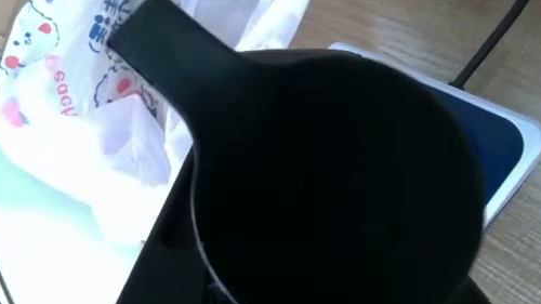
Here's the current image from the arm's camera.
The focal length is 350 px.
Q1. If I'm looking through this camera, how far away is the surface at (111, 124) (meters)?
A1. 0.320

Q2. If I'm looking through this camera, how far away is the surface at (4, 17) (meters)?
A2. 0.534

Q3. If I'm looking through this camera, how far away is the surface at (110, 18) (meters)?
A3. 0.364

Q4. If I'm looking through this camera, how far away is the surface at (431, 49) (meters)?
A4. 0.213

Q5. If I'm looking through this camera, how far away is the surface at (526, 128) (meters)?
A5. 0.125

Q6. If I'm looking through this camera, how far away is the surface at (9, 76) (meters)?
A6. 0.287

